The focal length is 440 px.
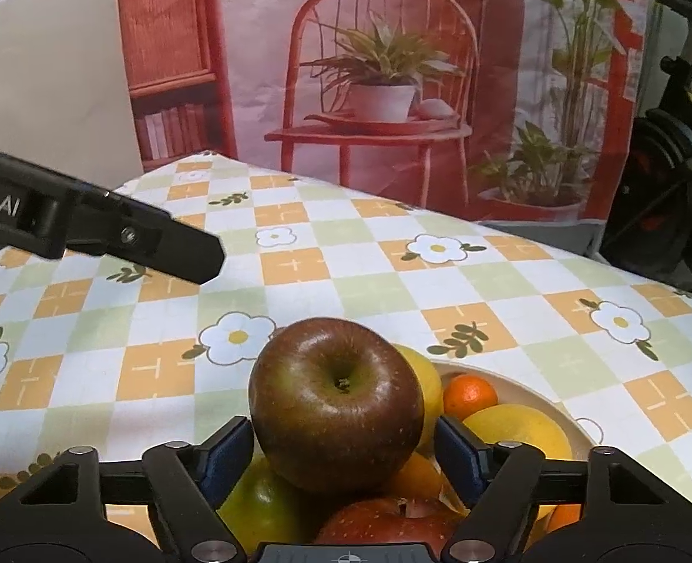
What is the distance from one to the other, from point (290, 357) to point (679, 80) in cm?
130.8

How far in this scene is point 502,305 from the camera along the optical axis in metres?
0.332

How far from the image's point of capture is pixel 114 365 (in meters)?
0.277

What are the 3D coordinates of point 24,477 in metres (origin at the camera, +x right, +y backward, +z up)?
(-0.196, -0.192, -0.113)

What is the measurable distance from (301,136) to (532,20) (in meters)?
0.606

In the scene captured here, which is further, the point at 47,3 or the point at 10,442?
the point at 47,3

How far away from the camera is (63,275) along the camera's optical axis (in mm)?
381

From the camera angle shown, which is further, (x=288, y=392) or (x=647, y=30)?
(x=647, y=30)

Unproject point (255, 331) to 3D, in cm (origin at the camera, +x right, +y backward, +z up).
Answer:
(-6.5, -30.9, -3.5)

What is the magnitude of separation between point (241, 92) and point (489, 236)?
0.630 meters

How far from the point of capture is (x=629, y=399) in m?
0.242

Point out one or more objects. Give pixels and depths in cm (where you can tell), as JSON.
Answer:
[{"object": "heaped cream bowl", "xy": [526, 395]}, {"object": "dark red apple", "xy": [335, 403], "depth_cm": 12.0}]

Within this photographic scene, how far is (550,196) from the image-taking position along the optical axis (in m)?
1.079

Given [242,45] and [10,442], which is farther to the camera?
[242,45]

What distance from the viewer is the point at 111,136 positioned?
107.1cm

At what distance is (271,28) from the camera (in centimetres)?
76.1

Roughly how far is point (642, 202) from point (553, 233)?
315mm

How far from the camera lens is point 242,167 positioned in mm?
621
